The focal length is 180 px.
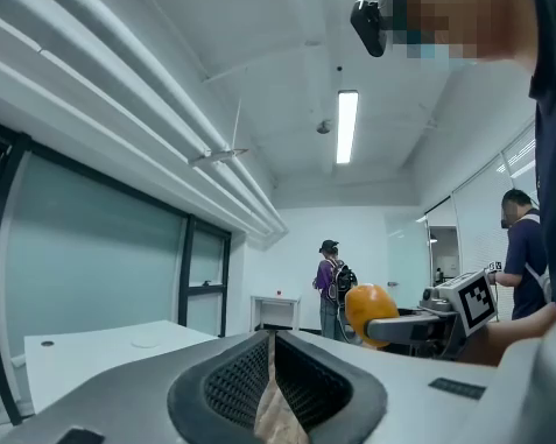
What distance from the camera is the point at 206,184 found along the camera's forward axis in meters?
1.804

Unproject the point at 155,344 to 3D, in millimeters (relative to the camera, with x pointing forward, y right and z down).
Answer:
(662, -642, 624)

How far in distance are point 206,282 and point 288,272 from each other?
64.43 inches

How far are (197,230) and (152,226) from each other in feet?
2.262

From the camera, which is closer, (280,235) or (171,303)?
(171,303)

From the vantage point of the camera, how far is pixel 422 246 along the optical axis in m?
2.852

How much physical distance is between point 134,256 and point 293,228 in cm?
282.5

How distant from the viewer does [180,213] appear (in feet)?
6.075

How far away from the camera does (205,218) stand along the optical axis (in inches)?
84.70

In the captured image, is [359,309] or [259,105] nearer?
[359,309]

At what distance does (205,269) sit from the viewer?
7.457ft

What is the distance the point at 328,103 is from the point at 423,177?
2.364m

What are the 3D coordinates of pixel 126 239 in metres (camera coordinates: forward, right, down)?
(1.237, -1.324, 0.117)

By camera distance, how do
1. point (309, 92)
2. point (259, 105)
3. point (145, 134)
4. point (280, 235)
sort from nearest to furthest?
point (145, 134) → point (309, 92) → point (259, 105) → point (280, 235)

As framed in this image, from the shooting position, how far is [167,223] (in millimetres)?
1711

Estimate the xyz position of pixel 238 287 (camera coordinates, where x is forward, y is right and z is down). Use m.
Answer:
(2.535, -0.612, 1.002)

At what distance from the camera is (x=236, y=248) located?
2737mm

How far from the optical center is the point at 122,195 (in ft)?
4.046

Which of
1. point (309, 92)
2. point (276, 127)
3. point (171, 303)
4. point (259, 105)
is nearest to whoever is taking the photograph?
point (171, 303)

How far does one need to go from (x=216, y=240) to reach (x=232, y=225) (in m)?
0.395

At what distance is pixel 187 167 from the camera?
1475 millimetres

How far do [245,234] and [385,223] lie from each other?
2667 mm

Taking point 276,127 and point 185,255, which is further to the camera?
point 276,127
